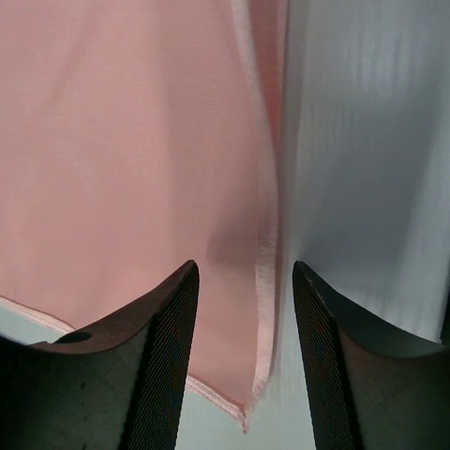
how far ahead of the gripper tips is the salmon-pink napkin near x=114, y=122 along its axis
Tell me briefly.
Approx. 5.2 cm.
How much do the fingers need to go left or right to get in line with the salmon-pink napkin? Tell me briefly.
Roughly 5.6 cm to the left.
